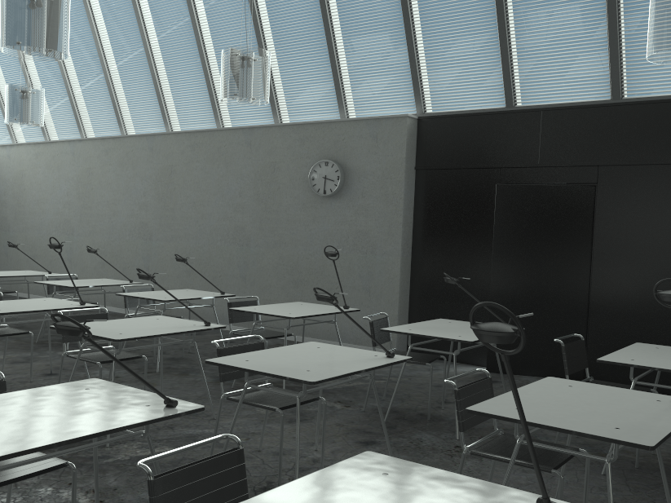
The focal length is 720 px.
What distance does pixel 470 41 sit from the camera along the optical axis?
7100 millimetres

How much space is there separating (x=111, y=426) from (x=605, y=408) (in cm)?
193

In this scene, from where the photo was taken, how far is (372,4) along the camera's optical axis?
24.8 ft

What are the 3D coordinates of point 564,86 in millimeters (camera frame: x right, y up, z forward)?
(2117, 1531, 6730)

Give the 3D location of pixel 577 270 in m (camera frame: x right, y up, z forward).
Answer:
(2.23, -0.17, 6.70)

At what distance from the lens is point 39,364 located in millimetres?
6506

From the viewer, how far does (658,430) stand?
2.66 metres

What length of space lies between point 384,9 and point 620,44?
239cm

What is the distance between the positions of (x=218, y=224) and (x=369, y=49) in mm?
2914

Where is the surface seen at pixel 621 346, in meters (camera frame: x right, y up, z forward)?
(2.54, -0.85, 6.46)

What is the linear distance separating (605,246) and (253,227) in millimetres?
4072

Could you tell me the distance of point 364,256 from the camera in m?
7.79

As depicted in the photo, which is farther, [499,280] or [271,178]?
[271,178]

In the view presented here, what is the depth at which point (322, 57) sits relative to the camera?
8095mm

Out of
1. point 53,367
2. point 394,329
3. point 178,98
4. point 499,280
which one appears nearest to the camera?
point 394,329

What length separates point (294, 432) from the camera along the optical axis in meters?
4.72

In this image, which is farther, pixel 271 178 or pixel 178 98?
pixel 178 98

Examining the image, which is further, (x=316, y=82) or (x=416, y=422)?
(x=316, y=82)

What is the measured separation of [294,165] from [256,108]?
3.61 ft

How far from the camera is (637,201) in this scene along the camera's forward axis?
20.9 feet

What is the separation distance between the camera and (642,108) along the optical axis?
6.34 meters

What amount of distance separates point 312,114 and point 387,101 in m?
1.05

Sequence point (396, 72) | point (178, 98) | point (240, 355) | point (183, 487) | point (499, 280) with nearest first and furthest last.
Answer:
1. point (183, 487)
2. point (240, 355)
3. point (499, 280)
4. point (396, 72)
5. point (178, 98)
